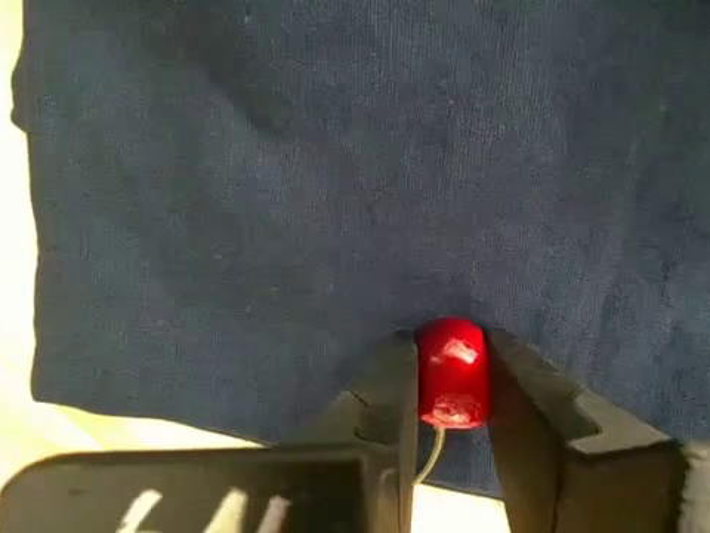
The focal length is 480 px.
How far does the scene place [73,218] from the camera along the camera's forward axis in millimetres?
122

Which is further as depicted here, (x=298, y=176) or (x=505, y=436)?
(x=298, y=176)

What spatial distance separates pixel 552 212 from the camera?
3.81 inches

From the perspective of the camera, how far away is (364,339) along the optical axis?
0.373 ft

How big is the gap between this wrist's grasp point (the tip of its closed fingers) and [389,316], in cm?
1.7

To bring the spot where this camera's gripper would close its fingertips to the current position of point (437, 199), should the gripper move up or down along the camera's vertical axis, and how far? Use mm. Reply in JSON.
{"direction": "up", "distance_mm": 33}

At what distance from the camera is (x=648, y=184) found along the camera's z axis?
0.091m

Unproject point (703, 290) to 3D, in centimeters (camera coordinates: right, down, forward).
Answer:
(7.4, 0.5, 9.4)

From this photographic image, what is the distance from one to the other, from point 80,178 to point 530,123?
102mm

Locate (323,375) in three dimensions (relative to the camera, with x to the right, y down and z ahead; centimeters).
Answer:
(-0.7, 2.6, 11.9)

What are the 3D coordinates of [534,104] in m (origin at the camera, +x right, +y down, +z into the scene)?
(0.036, -0.032, 0.092)

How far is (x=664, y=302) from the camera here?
0.317 feet

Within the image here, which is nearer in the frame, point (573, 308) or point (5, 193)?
point (573, 308)

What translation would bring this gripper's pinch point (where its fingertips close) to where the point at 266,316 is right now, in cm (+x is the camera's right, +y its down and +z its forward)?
(-4.4, -0.7, 1.1)

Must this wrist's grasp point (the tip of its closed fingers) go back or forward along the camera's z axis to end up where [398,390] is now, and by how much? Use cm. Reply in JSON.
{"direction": "back", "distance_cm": 3.3}

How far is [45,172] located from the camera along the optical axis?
121 millimetres

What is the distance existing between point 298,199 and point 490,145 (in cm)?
4.2

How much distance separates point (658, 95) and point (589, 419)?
0.214ft

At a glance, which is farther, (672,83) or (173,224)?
(173,224)

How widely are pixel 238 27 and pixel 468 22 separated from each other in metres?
0.044

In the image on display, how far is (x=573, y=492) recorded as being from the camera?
0.053 m

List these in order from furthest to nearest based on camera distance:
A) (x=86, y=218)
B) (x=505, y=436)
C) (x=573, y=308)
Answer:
(x=86, y=218) → (x=573, y=308) → (x=505, y=436)

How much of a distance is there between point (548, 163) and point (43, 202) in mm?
117

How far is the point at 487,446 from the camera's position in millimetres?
114

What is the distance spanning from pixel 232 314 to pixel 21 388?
7.0 cm

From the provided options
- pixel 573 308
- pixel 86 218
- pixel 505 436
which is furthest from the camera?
pixel 86 218

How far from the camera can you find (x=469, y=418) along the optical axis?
9.3cm
